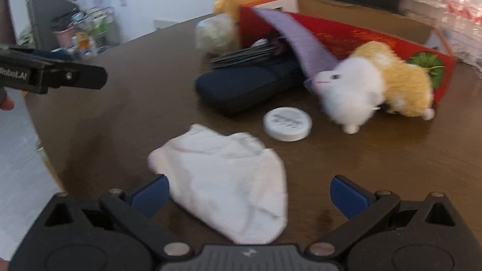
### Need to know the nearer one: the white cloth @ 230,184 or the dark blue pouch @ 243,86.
white cloth

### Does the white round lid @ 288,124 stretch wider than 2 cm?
Yes

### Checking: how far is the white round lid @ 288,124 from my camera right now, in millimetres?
220

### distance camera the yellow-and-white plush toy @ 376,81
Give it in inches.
8

